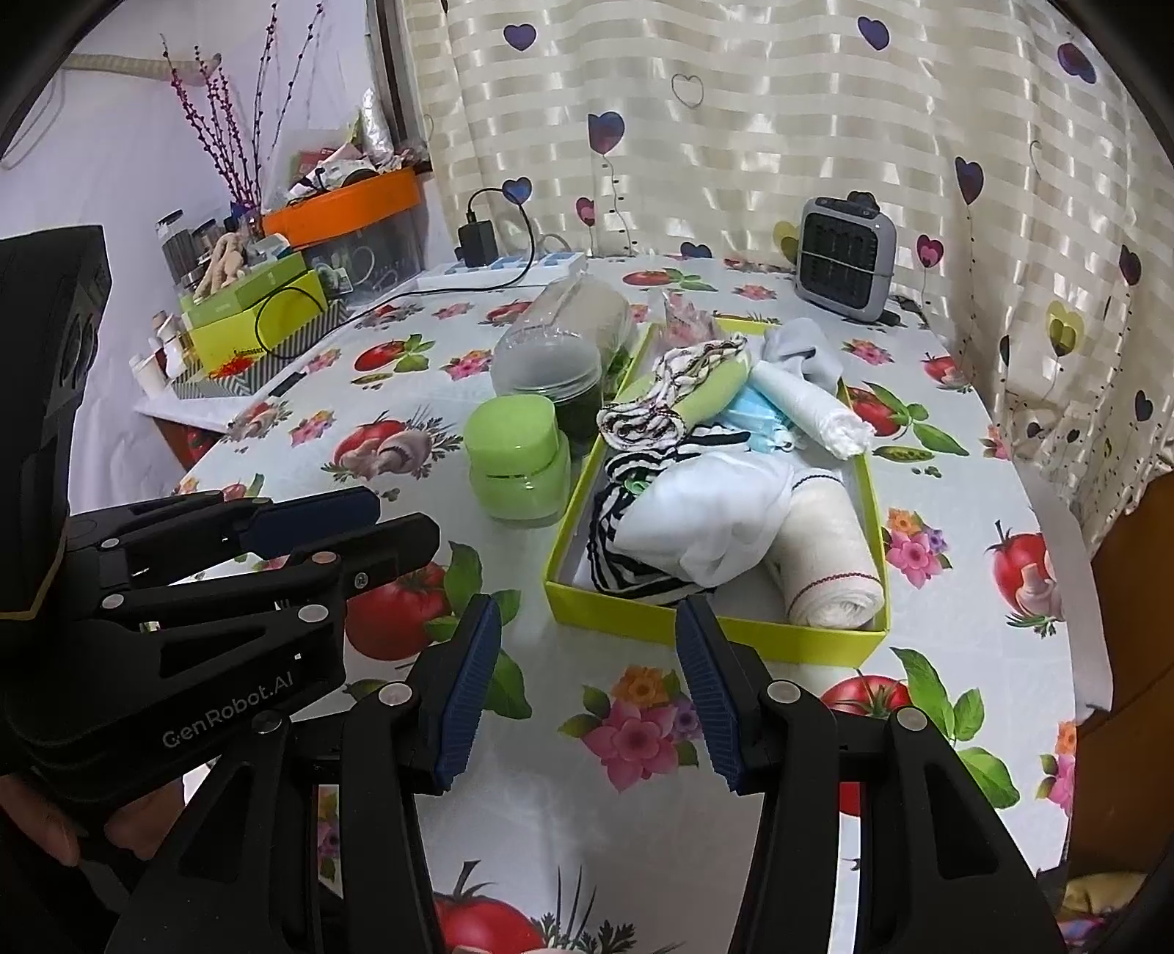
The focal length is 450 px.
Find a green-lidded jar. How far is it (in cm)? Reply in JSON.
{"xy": [519, 452], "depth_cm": 21.9}
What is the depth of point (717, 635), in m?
0.10
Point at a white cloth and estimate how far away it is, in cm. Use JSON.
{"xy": [821, 568], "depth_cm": 16.0}
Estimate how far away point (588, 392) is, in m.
0.27
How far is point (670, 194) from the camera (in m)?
0.53
